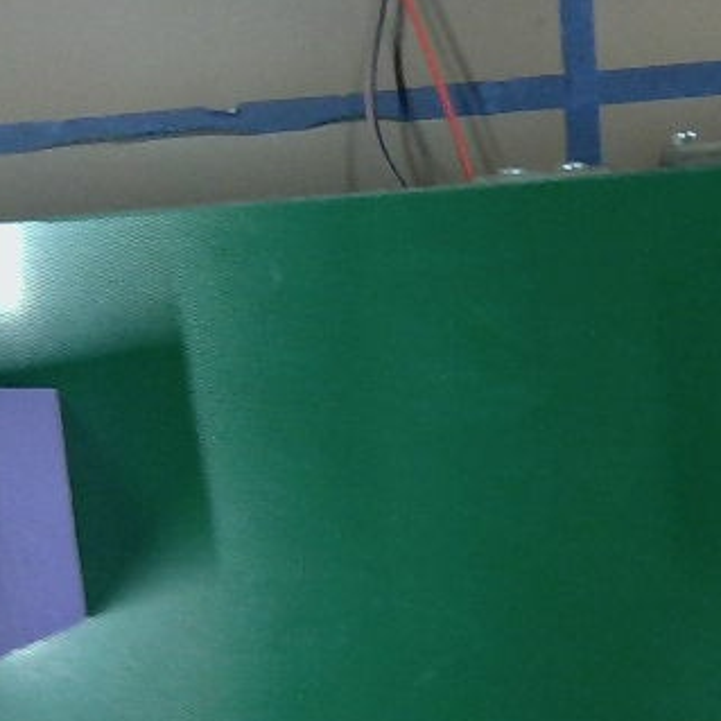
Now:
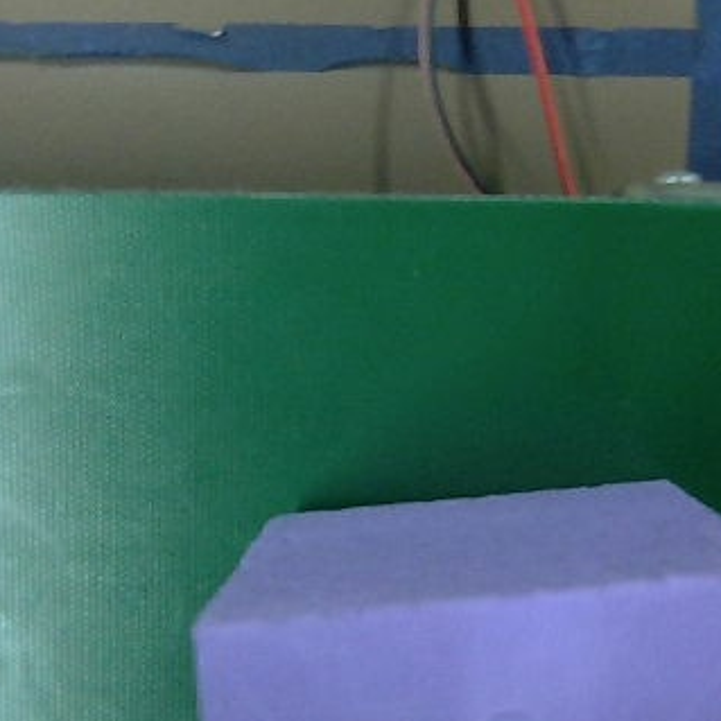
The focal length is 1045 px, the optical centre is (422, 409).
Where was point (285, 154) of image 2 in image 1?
[284, 189]
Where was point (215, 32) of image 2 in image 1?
[232, 110]
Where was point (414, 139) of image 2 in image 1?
[372, 170]
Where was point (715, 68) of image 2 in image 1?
[581, 100]
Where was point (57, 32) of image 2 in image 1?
[126, 120]
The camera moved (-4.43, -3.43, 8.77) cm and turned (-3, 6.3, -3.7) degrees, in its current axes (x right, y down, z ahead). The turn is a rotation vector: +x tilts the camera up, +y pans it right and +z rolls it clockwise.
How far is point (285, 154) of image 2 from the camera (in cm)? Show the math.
In image 1: (284, 189)
Lens distortion: small
Corrected for the turn = (284, 189) rotated by (3, -6.3, 3.7) degrees = (179, 113)
Parallax in x = 179 - 285 = -106 px
Pixels from centre = 179 - 422 = -243 px
Depth = (focal length × move right - pixels from centre × move ahead) / parallax = (1045 × (-4.43) - (-243) × 8.77) / (-106) = (-4629.35 - (-2131.11)) / (-106) = -2498.24 / (-106) = 23.6 cm
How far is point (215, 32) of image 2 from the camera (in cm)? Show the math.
In image 1: (232, 110)
Lens distortion: small
Corrected for the turn = (232, 110) rotated by (3, -6.3, 3.7) degrees = (129, 25)
Parallax in x = 129 - 215 = -86 px
Pixels from centre = 129 - 422 = -293 px
Depth = (focal length × move right - pixels from centre × move ahead) / parallax = (1045 × (-4.43) - (-293) × 8.77) / (-86) = (-4629.35 - (-2569.61)) / (-86) = -2059.74 / (-86) = 24.0 cm
